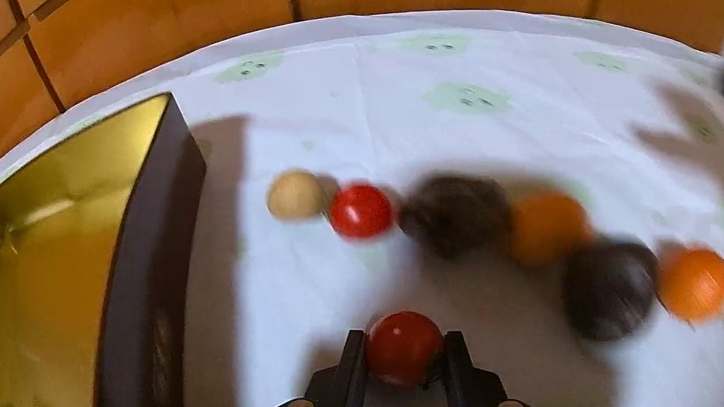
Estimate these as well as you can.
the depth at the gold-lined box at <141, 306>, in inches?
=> 4.0 in
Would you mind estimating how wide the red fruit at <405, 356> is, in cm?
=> 2.3 cm
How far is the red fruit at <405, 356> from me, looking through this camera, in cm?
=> 10.5 cm
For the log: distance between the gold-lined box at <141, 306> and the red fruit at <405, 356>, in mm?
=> 96 mm
